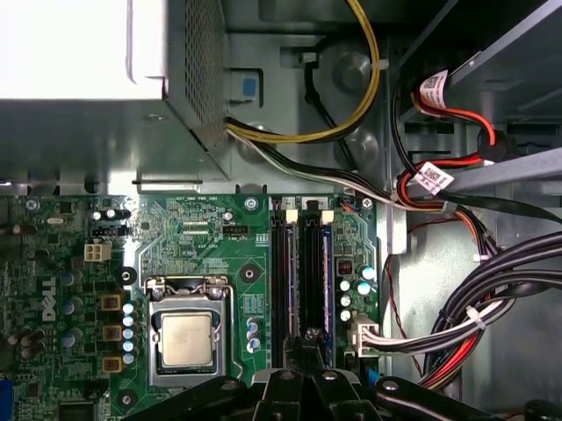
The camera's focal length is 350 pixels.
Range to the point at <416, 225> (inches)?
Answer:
9.3
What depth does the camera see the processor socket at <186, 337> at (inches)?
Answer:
8.2
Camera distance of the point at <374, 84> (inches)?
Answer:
7.0
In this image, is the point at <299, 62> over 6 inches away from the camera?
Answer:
yes
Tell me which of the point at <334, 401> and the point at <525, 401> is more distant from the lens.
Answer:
point at <525, 401>
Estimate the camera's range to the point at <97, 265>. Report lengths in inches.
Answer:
8.3
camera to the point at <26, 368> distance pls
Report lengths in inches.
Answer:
8.1
